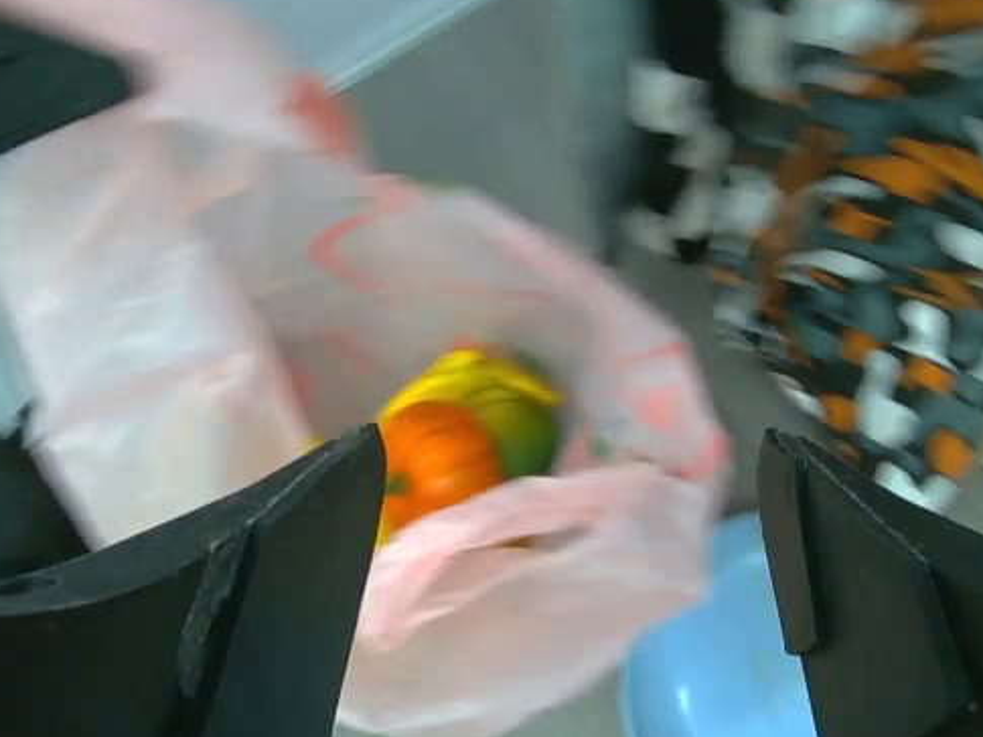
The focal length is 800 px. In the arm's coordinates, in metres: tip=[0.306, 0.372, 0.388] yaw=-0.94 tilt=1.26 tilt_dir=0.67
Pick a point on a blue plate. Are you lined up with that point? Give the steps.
Blue plate: at (716, 713)
Spot straight below the gripper: (625, 575)
Gap right in the image ≈ 0.044 m
Gap up in the image ≈ -0.060 m
Image right, in the arm's axes = (cos(yaw), sin(yaw)) = (cos(-0.94), sin(-0.94)) = (0.590, -0.808)
Image up, in the arm's axes = (-sin(yaw), cos(yaw)) = (0.808, 0.590)
Move = gap right · image right + gap up · image up = 0.044 · (0.590, -0.808) + (-0.060) · (0.808, 0.590) = (-0.023, -0.071) m
New position = tip + move = (0.306, 0.372) + (-0.023, -0.071) = (0.283, 0.301) m
Length of the move = √((-0.023)² + (-0.071)²) = 0.075 m
Lined up (within 0.02 m)? 0.075 ≥ 0.02, so no
